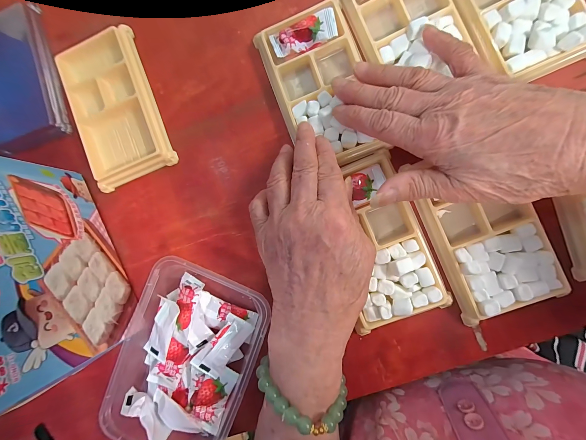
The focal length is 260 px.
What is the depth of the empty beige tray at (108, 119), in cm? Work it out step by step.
Edges: (87, 38), (137, 178)
Physical size ≈ 14.1 cm
Size in pixels = sqrt((137 - 87)^2 + (178 - 38)^2) = 149 px
Distance = focal length * physical size / size in pixels = 260 * 14.1 / 149 = 24.6 cm
